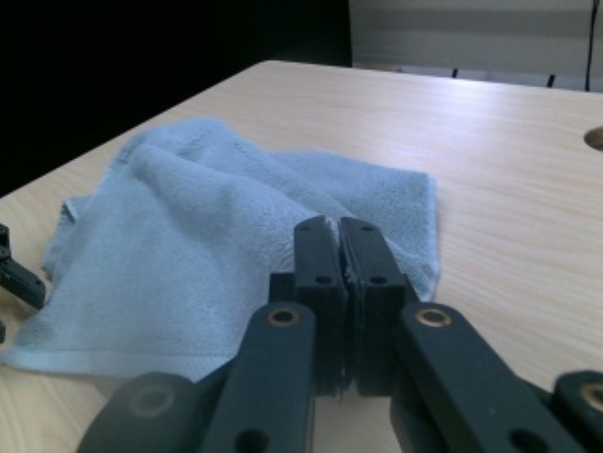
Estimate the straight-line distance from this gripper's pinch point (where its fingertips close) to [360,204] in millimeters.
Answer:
214

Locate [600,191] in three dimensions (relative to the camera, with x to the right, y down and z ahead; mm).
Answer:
(219, -26, 301)

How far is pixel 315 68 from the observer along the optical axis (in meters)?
0.635

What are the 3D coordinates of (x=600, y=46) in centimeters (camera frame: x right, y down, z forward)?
(87.9, -53.1, 120.7)

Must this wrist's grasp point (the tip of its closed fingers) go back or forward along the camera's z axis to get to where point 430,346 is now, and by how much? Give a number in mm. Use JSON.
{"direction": "back", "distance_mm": 51}

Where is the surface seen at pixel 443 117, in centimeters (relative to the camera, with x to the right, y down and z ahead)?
(15.0, -11.5, 43.3)

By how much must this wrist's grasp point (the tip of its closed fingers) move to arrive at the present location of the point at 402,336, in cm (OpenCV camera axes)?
(0.9, 1.2, -4.3)

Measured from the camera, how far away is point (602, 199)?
0.294 metres

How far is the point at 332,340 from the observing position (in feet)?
0.264

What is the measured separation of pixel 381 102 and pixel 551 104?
0.176 metres

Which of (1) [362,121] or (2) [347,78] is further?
(2) [347,78]

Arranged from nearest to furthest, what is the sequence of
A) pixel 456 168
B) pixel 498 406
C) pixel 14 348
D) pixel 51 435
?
pixel 498 406 → pixel 51 435 → pixel 14 348 → pixel 456 168

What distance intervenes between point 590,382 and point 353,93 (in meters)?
0.514

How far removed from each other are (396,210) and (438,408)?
0.264 metres

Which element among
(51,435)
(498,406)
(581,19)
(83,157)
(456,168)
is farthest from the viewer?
(581,19)

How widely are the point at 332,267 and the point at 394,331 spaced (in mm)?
19

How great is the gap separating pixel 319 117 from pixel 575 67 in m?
1.207

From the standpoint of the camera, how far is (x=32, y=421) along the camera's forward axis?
0.251m

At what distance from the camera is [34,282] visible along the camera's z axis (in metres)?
0.293

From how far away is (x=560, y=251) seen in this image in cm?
26.6

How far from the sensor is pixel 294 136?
18.61 inches

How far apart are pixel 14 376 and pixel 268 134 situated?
0.340 meters

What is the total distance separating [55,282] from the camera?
0.307m

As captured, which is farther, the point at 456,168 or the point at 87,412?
the point at 456,168

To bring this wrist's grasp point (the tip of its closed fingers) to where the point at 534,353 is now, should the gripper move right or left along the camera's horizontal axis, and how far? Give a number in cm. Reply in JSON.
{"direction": "right", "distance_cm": 11.6}

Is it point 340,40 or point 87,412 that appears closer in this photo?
point 87,412

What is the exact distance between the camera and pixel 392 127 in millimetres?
440
